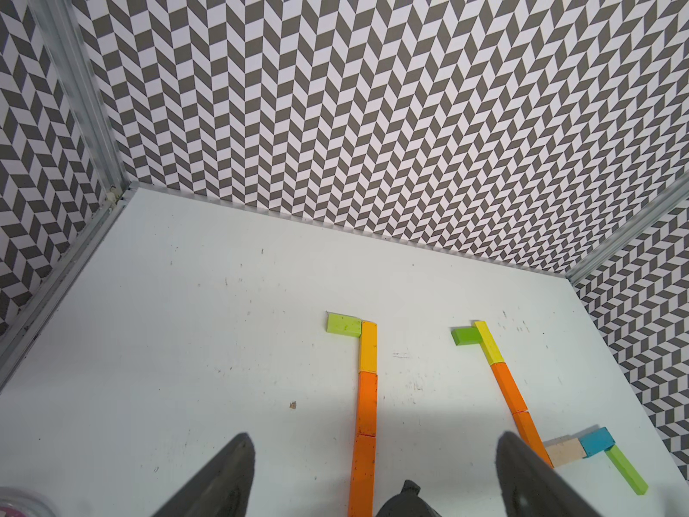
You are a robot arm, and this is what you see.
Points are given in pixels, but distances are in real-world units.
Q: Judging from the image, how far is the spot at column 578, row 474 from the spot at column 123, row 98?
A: 0.958 meters.
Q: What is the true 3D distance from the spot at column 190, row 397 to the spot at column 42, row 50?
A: 0.467 meters.
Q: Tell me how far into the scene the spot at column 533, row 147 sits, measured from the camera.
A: 0.563 meters.
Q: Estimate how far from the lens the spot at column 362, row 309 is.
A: 0.555 meters.
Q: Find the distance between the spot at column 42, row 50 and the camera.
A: 0.416 meters.
